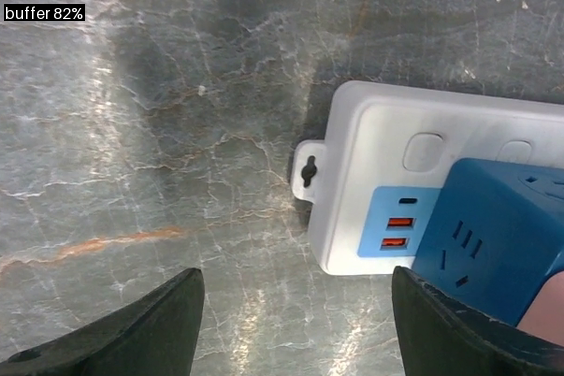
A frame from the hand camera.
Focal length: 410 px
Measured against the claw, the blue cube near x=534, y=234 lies right.
